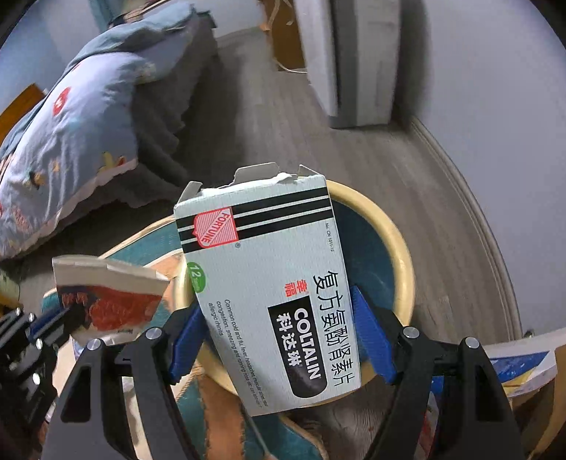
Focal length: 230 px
Question: Let me know whether pixel [291, 300] is farther from the camera than 0.068 m. Yes or no?
Answer: Yes.

Question: Let me know whether pixel [121, 184] is farther from the camera than 1 m. Yes or no?
Answer: No.

Question: Let me know whether pixel [165, 242] is farther from the camera than 0.2 m. Yes or no?
Answer: Yes.

Question: Let me know whether pixel [353, 373] is farther from the camera than 0.05 m. Yes or no?
Answer: Yes.

Question: Let me know whether pixel [264, 366] is farther from the camera than 0.06 m. Yes or no?
Answer: Yes.

